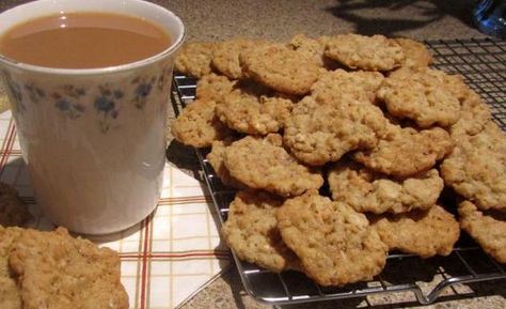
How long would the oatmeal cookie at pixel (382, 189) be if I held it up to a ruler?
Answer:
6.2 cm.
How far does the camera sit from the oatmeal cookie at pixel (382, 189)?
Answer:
45.8 cm.
